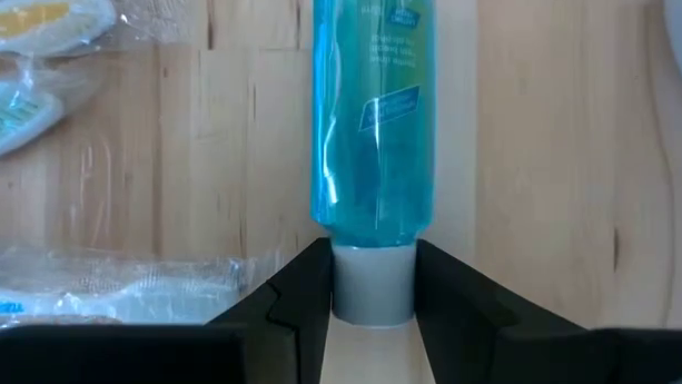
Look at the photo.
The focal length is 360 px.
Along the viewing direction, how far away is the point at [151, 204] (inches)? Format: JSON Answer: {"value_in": 3.9}
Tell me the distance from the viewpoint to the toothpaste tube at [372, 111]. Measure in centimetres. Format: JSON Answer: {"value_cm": 8.5}
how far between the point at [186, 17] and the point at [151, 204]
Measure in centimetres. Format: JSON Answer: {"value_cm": 5.3}
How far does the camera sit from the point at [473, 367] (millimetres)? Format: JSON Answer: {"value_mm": 65}
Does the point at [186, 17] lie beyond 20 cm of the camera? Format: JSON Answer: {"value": false}
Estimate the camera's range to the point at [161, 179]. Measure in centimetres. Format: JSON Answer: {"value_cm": 10.0}
